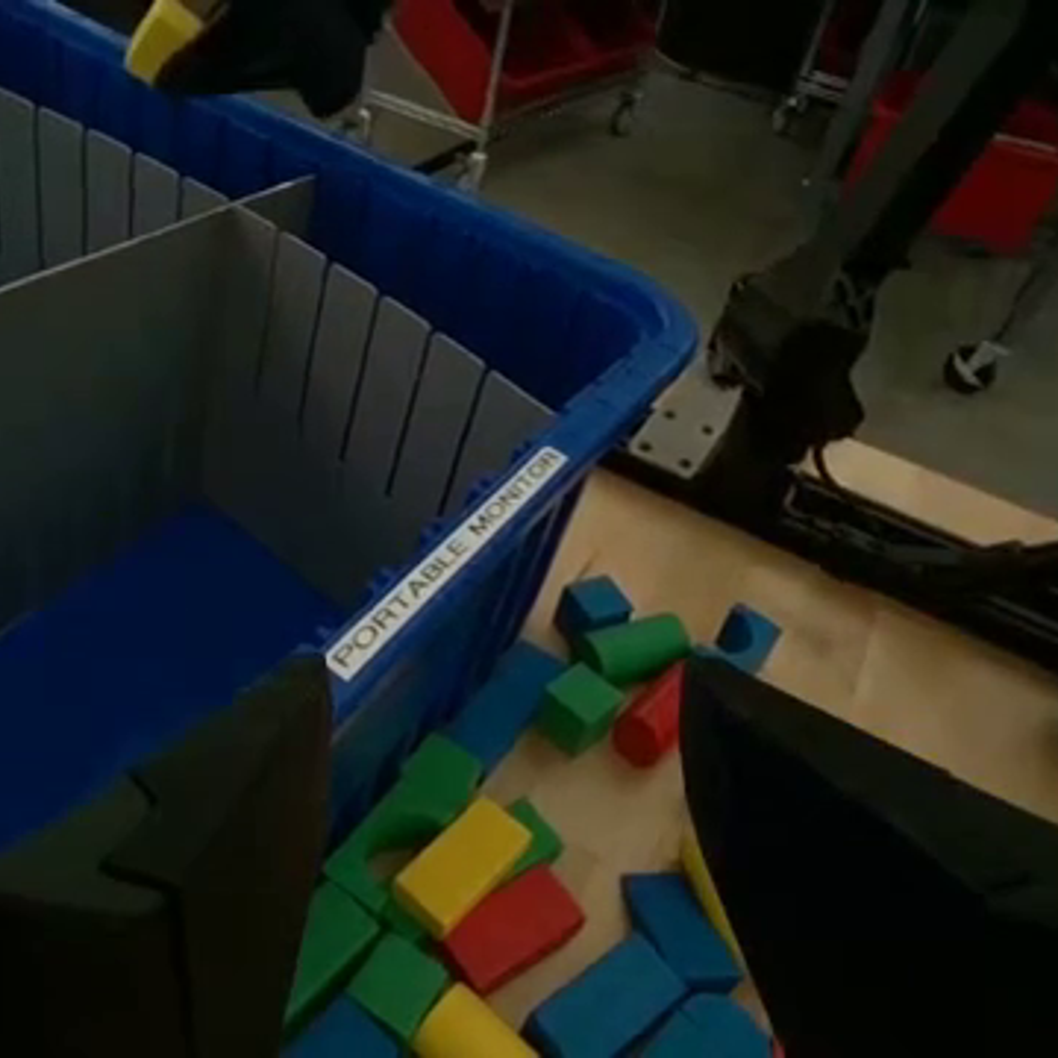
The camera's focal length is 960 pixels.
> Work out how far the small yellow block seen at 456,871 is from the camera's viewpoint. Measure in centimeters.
39.3
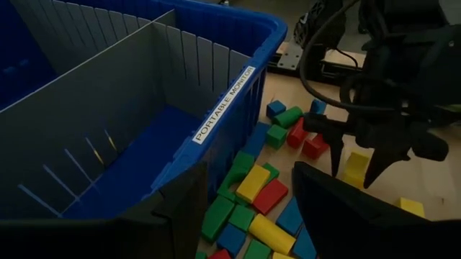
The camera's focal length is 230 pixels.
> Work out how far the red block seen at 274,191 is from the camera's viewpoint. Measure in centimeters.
37.2
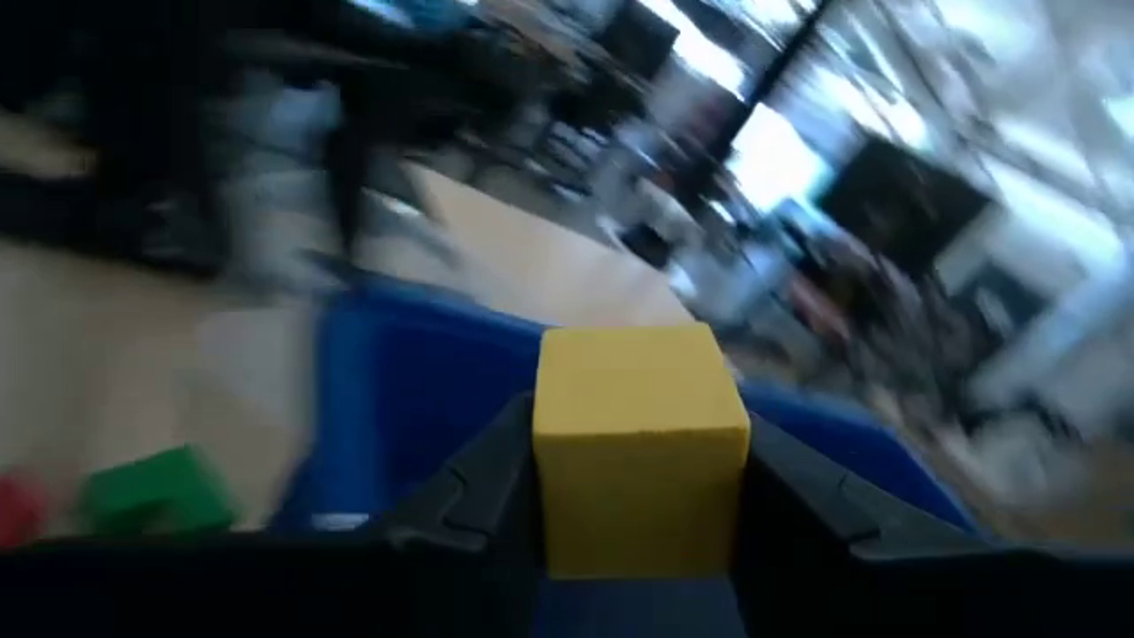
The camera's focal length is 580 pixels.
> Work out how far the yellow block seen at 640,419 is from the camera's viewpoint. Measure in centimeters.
8.3
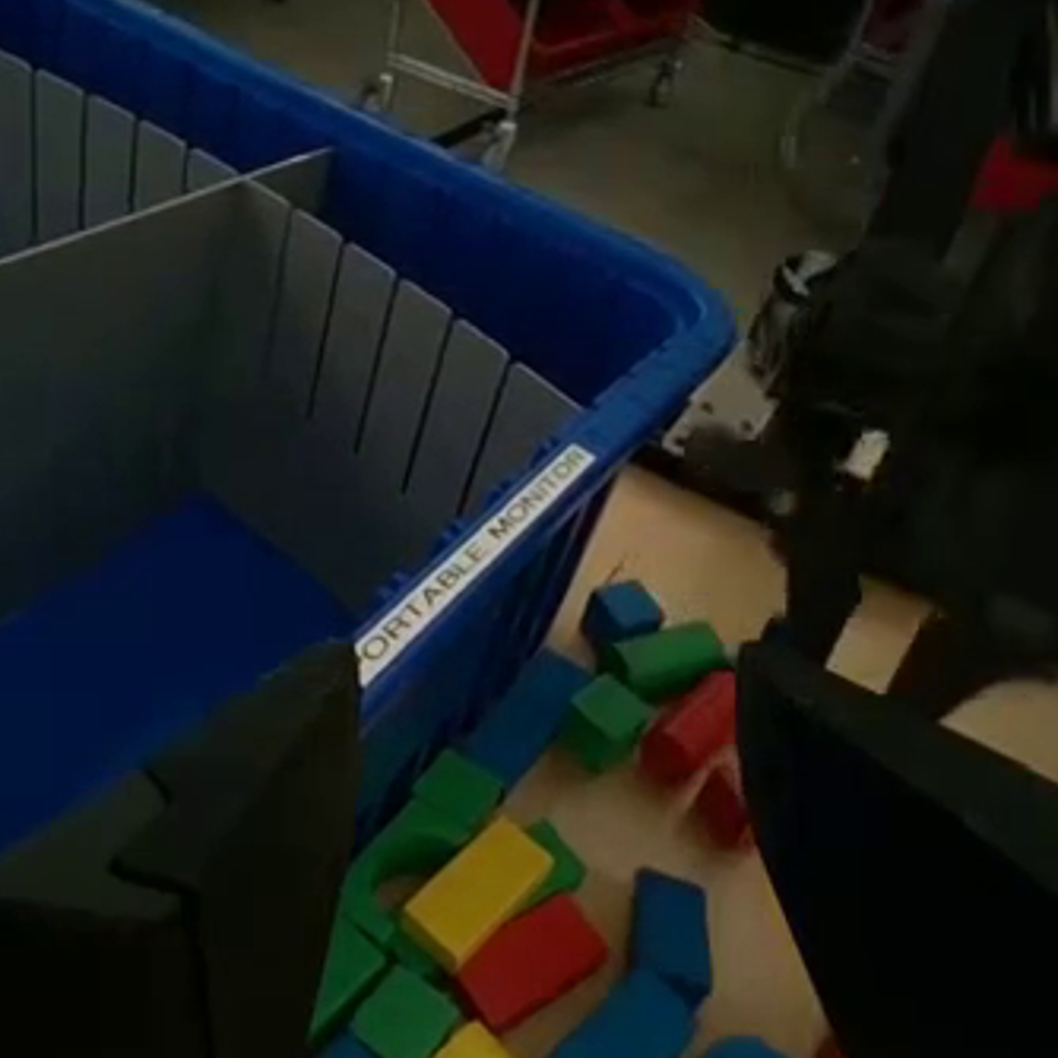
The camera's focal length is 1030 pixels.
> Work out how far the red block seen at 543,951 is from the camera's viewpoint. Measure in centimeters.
39.7
